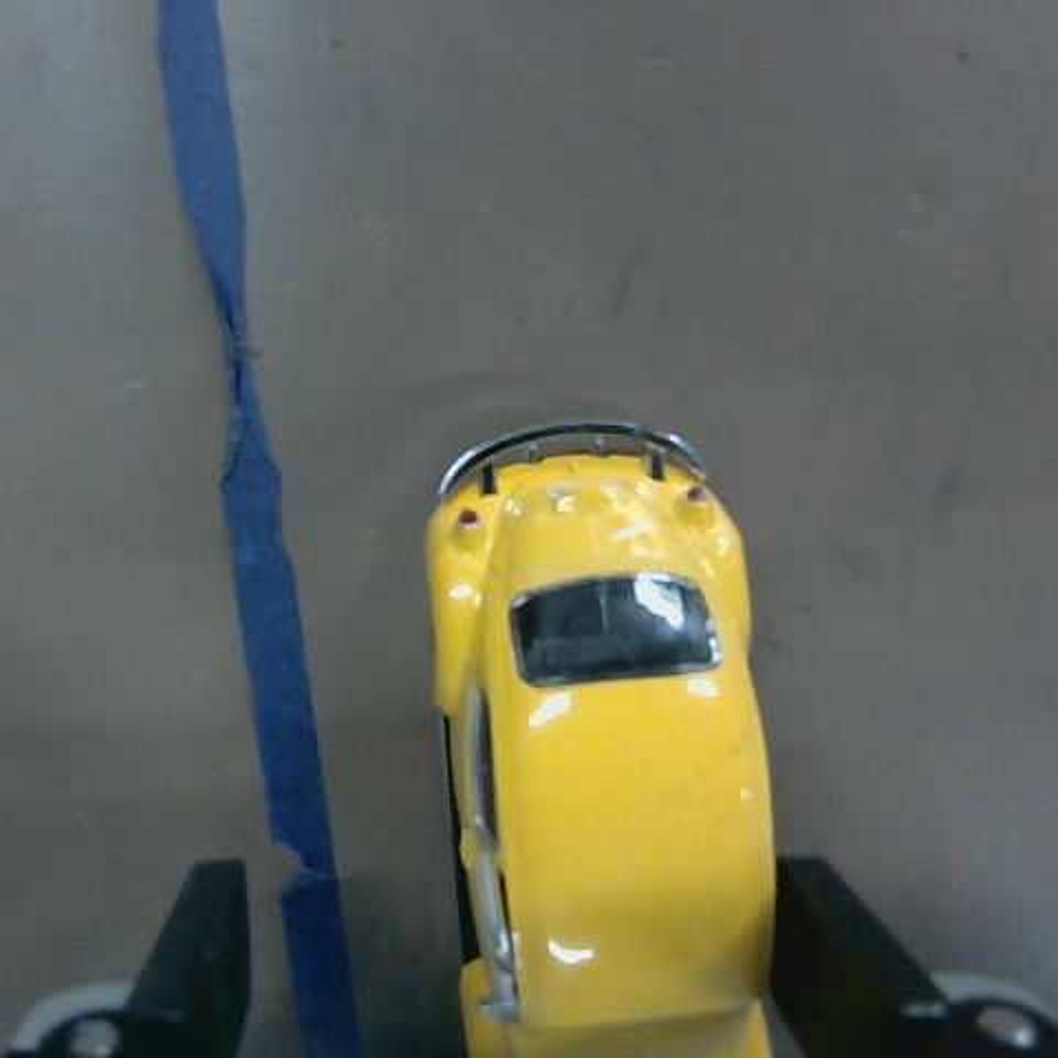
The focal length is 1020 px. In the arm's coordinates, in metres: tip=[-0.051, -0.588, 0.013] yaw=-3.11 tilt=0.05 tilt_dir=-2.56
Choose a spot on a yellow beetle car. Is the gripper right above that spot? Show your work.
Yellow beetle car: pixel (587, 563)
Spot straight below the gripper: (505, 905)
Gap right in the picture ≈ 0.010 m
Gap up in the picture ≈ 0.056 m
Picture right, in the arm's axes = (cos(yaw), sin(yaw)) = (cos(-3.11), sin(-3.11)) = (-1.000, -0.032)
Picture up, in the arm's axes = (-sin(yaw), cos(yaw)) = (0.032, -1.000)
Move = gap right × picture right + gap up × picture up = 0.010 × (-1.000, -0.032) + 0.056 × (0.032, -1.000) = (-0.008, -0.056) m
Target = tip + move = (-0.051, -0.588) + (-0.008, -0.056) = (-0.059, -0.644) m
Distance to move = √((-0.008)² + (-0.056)²) = 0.057 m
Lined up (within 0.02 m)? 0.057 ≥ 0.02, so no
